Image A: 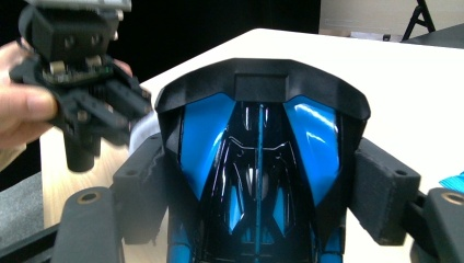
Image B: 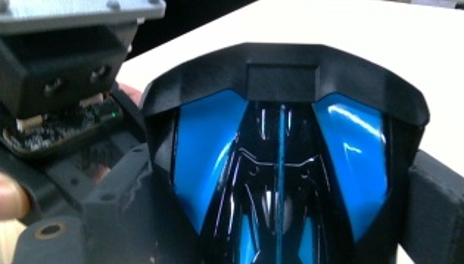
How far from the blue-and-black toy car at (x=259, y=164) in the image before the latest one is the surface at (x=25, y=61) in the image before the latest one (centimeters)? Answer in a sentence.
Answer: It comes to 19.1 cm.
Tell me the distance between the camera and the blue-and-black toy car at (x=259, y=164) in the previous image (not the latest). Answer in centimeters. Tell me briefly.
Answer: 7.4 cm, roughly.
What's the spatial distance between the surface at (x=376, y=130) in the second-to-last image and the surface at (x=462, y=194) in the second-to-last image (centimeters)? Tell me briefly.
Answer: Straight line: 23.9 cm.
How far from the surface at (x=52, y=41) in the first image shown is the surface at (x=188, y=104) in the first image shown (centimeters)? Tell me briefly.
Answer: 13.1 cm or so.
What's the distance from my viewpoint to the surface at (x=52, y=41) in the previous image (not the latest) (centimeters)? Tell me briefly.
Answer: 14.5 cm or so.
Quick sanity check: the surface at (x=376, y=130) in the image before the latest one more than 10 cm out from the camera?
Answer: Yes.
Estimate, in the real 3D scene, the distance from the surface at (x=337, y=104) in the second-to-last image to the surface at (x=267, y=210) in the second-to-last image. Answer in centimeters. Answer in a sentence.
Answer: My estimate is 3.8 cm.
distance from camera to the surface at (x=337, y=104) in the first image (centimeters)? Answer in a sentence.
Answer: The surface at (x=337, y=104) in the first image sits about 6.8 cm away.
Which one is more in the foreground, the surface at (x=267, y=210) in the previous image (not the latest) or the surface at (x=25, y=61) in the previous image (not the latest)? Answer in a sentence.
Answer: It looks like the surface at (x=267, y=210) in the previous image (not the latest) is nearer.
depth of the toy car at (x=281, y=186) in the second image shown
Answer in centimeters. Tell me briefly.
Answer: 7.2 cm from the camera.
